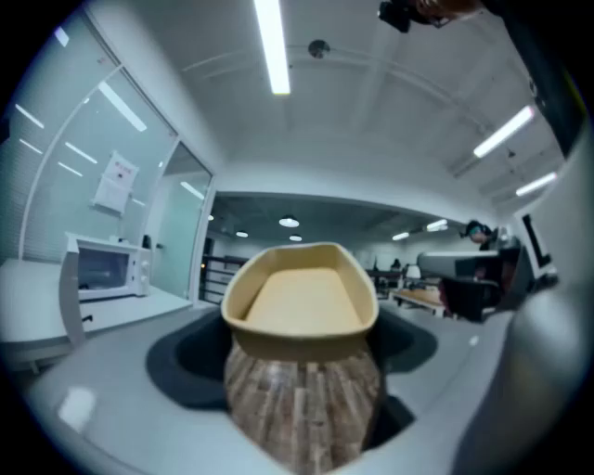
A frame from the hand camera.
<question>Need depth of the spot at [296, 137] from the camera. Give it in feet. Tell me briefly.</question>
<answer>The z-distance from the camera to the spot at [296, 137] is 7.8 ft.</answer>
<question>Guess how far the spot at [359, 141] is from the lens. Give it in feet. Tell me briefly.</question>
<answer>Seen from the camera, the spot at [359, 141] lies at a depth of 7.6 ft.</answer>
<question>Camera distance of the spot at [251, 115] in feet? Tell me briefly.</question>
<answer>From the viewpoint of this photo, the spot at [251, 115] is 6.8 ft away.</answer>
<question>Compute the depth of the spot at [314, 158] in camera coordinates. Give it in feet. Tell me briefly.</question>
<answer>Relative to the camera, the spot at [314, 158] sits at a depth of 7.4 ft.</answer>
